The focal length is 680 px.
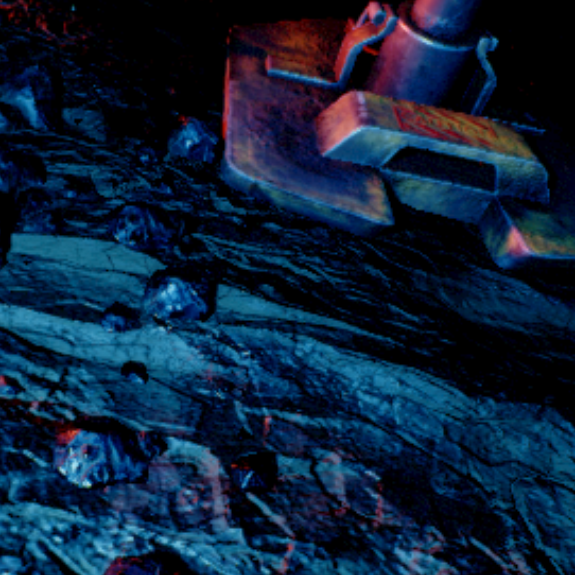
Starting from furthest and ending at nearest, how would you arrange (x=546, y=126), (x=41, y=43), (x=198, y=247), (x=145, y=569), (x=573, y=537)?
(x=546, y=126)
(x=41, y=43)
(x=198, y=247)
(x=573, y=537)
(x=145, y=569)

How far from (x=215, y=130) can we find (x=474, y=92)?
1441 mm

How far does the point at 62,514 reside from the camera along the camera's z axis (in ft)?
4.61

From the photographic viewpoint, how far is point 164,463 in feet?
5.25

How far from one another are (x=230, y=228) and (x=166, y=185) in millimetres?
284

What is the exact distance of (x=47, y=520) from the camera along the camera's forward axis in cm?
138

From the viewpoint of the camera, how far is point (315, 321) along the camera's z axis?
2159 millimetres

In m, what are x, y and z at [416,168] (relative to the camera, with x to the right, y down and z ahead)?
(0.49, -0.45, 2.93)

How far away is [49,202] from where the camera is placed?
2248mm

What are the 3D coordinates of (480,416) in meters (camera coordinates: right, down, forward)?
(0.54, 0.39, 2.07)

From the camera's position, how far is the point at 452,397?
207 cm

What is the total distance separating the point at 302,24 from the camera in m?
4.03

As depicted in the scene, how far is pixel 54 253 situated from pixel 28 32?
1.38 metres

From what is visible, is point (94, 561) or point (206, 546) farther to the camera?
point (206, 546)

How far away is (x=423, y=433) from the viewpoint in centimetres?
197

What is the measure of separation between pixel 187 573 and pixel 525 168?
2139mm

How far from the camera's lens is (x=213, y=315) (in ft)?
6.74

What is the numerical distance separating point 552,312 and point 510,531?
110cm

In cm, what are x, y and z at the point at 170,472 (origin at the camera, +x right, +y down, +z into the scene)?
(-29, 45, 159)

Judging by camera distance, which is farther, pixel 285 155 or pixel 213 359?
pixel 285 155

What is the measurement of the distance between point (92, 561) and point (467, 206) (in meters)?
2.17

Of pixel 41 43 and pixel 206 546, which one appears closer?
pixel 206 546

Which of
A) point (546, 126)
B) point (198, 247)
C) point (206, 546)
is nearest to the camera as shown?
point (206, 546)
